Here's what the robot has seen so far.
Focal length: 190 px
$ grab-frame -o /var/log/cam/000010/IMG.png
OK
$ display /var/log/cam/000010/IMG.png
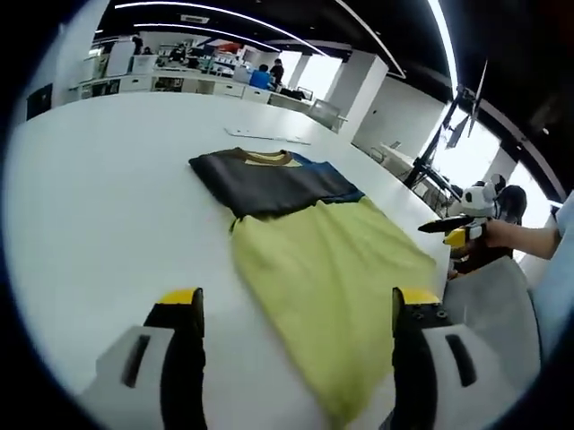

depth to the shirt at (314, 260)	21 cm
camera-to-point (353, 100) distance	361 cm
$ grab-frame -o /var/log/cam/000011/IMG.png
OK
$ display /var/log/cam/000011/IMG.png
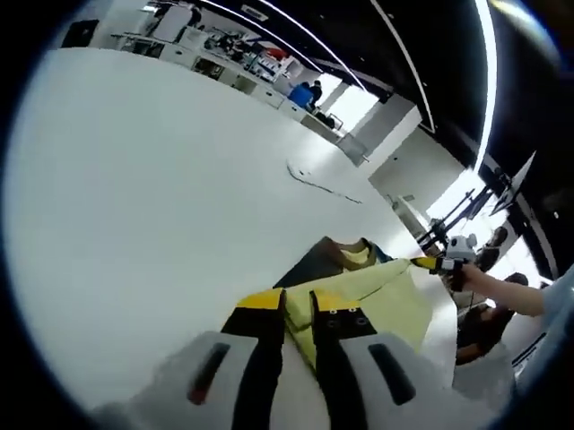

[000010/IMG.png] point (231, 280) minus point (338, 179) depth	-27 cm
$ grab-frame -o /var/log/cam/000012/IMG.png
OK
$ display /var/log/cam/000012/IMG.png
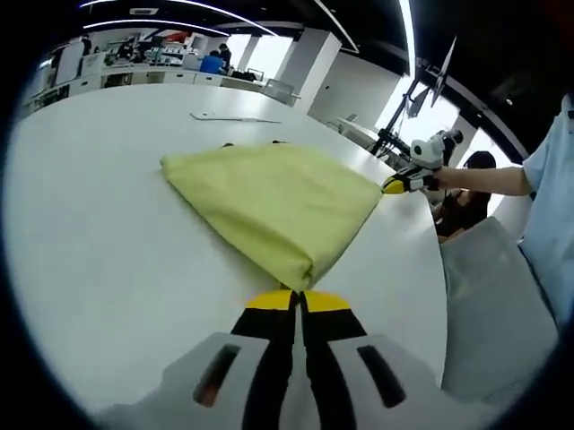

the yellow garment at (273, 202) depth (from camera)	20 cm
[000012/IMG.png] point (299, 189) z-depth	24 cm
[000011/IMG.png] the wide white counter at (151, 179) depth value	15 cm
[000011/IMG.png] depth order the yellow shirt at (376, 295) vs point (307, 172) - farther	Point (307, 172)
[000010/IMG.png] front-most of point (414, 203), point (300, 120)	Point (414, 203)
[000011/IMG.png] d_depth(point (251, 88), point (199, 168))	159 cm
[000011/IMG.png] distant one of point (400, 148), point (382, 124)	Point (400, 148)
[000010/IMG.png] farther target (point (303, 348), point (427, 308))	Point (303, 348)
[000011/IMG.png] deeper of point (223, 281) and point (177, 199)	Point (177, 199)
